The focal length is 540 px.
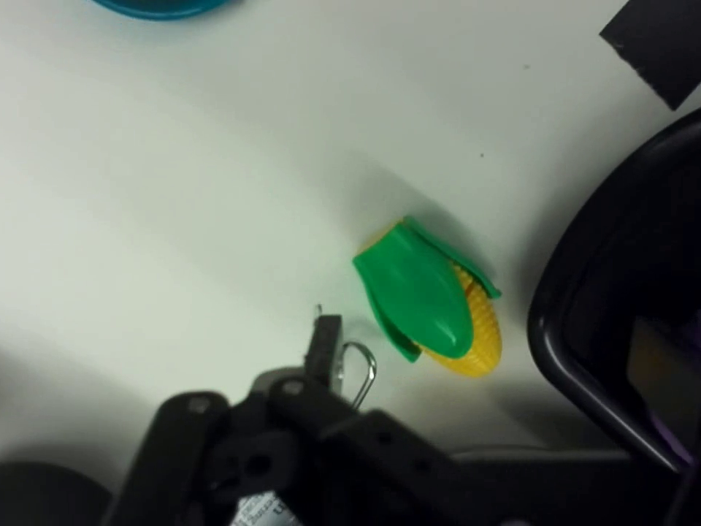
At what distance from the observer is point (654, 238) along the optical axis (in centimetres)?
23.9

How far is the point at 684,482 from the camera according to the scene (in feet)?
0.250

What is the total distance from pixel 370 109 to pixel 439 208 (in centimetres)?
5.4

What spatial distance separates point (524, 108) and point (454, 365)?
11.8cm

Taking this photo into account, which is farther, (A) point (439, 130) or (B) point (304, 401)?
(A) point (439, 130)

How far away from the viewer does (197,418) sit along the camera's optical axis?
105mm

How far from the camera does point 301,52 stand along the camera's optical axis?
234mm

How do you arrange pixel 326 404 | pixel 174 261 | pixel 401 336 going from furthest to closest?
pixel 174 261 > pixel 401 336 > pixel 326 404

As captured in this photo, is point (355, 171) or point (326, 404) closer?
point (326, 404)

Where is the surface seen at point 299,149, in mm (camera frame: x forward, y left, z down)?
(239, 23, -50)

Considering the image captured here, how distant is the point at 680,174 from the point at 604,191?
0.051 meters

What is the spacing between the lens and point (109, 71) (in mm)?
235

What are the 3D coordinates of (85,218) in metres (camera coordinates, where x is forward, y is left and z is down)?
(0.243, 0.116, -0.020)

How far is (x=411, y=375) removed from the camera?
0.253 m

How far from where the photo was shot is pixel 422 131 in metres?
0.238

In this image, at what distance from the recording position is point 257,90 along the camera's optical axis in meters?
0.236

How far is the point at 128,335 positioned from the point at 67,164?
80 millimetres

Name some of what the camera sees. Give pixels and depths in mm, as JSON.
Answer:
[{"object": "toy corn", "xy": [415, 293], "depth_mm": 205}]
